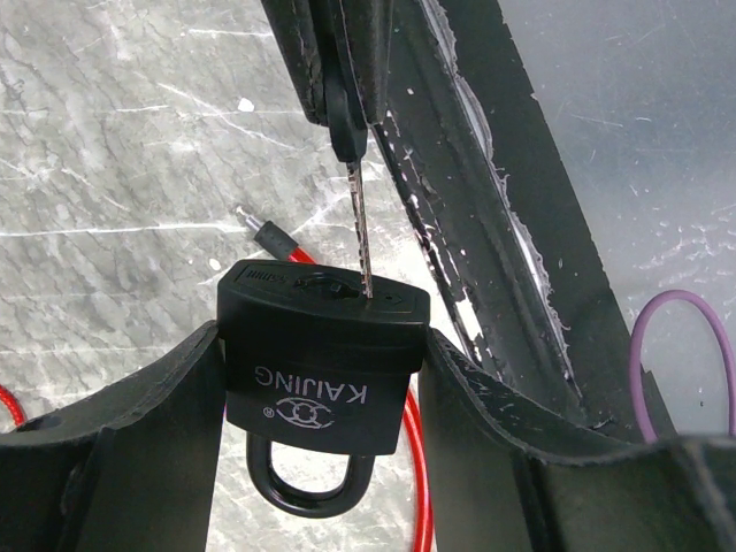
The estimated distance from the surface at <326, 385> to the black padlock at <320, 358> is 9 mm.
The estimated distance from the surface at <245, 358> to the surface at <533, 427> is 81 mm.
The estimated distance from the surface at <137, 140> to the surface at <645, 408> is 417 mm.
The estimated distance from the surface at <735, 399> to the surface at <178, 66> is 490 mm.
